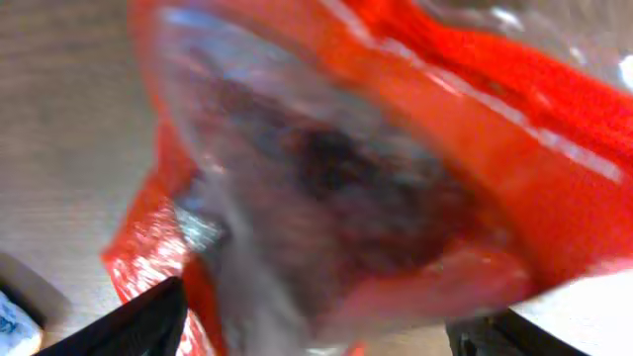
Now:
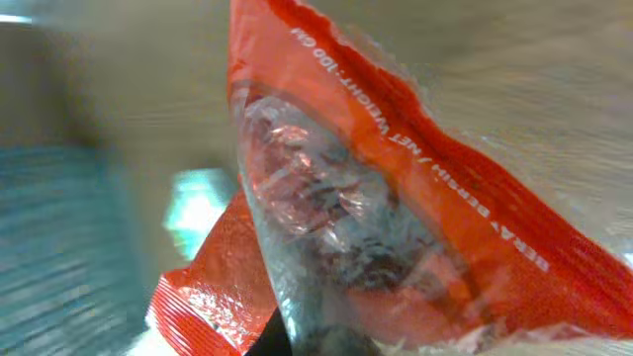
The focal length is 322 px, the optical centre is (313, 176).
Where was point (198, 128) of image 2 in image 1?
out of view
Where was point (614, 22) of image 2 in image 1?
out of view
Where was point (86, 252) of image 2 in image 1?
out of view
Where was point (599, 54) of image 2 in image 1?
out of view
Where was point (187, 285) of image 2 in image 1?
moved
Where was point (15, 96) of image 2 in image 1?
out of view
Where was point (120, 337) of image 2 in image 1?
out of view
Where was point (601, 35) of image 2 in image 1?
out of view
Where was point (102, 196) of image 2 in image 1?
out of view
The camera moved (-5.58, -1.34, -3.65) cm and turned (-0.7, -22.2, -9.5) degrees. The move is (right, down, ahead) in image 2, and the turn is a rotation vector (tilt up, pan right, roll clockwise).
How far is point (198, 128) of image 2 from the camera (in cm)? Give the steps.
Match in image 1: out of view, so can't triangulate
Depth ≈ 30.9 cm
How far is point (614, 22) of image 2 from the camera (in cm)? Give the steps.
Match in image 1: out of view, so can't triangulate
Depth ≈ 10.4 cm
